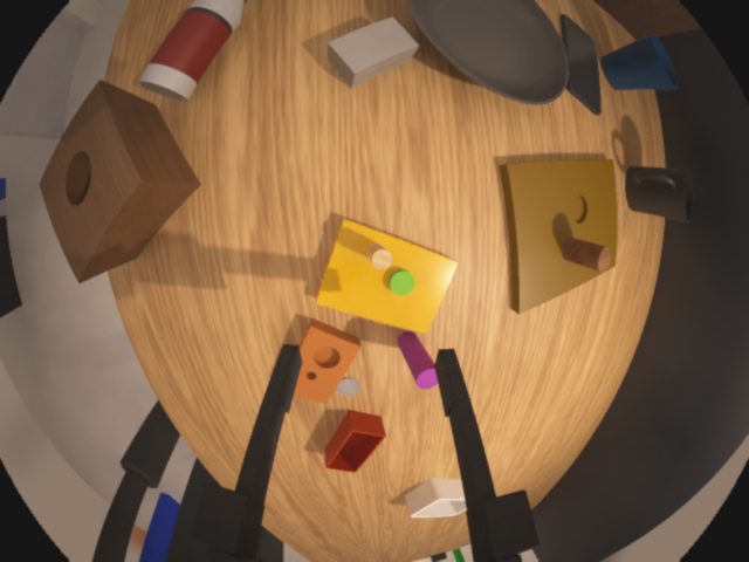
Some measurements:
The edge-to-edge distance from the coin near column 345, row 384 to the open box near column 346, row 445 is 22 millimeters.
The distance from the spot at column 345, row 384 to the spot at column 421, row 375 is 95 millimeters.
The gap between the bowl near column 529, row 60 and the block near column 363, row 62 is 9 millimeters.
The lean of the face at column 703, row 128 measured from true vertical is 0°.
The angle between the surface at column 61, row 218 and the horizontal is 0°.
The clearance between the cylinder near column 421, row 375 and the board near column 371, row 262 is 6 millimeters.
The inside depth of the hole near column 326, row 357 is 8 millimeters.
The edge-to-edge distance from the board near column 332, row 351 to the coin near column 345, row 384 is 4 millimeters.
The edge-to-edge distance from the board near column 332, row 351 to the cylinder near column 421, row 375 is 36 millimeters.
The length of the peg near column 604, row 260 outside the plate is 51 millimeters.
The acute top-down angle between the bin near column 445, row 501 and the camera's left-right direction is 35°.
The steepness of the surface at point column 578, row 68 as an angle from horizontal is 0°.
